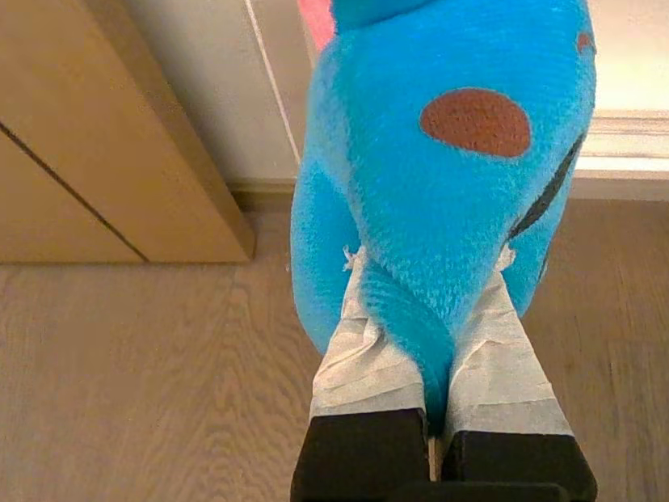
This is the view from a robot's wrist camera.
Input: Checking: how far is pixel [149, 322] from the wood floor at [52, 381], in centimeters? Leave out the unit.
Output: 15.1
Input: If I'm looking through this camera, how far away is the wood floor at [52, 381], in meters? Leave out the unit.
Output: 0.753
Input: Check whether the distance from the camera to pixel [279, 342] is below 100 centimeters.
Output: yes
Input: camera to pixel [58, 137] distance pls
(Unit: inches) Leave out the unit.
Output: 20.3
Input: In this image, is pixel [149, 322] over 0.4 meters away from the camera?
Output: yes
